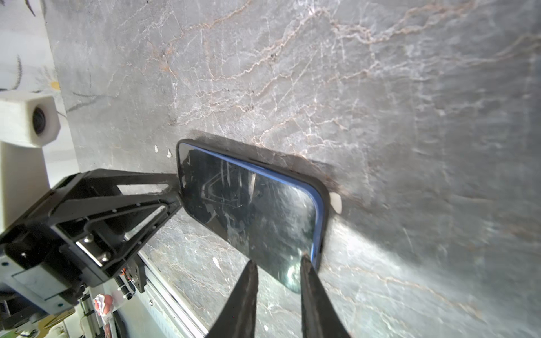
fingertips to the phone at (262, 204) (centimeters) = 4.1
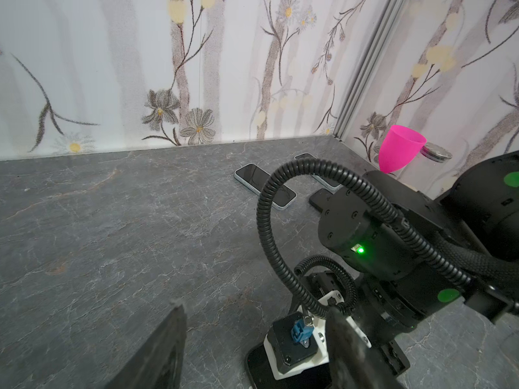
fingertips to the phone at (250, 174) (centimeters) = 44.6
